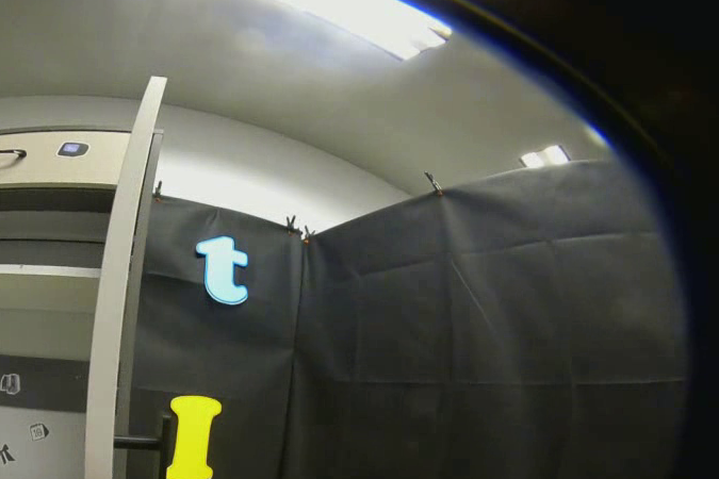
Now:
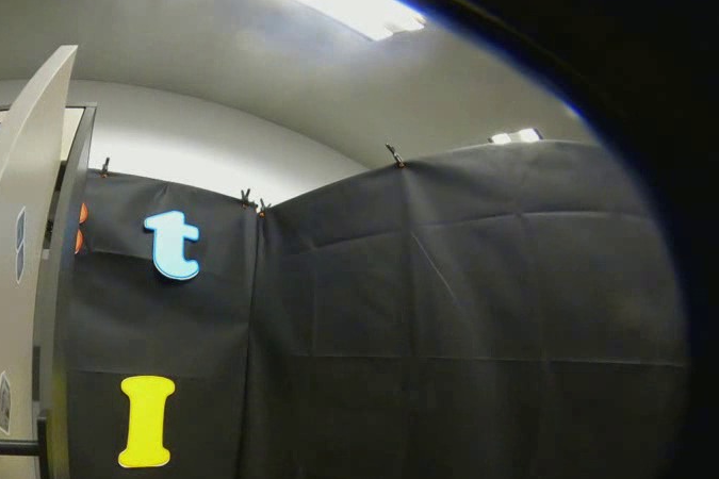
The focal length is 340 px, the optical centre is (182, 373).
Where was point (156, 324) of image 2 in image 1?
[206, 345]
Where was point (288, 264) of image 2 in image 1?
[332, 291]
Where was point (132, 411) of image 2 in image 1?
[180, 429]
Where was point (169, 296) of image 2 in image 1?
[219, 320]
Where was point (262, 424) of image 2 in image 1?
[303, 445]
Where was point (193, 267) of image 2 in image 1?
[242, 293]
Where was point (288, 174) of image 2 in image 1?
[329, 199]
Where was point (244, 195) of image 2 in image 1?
[289, 222]
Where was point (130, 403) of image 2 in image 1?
[178, 422]
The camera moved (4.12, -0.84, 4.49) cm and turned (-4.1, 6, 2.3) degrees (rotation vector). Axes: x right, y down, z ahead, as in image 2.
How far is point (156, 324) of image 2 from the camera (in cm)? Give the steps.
Match in image 1: (206, 345)
Lens distortion: too large to triangulate
Depth ≈ 107.4 cm
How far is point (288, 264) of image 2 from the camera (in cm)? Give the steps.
Match in image 1: (332, 291)
Lens distortion: too large to triangulate
Depth ≈ 108.0 cm
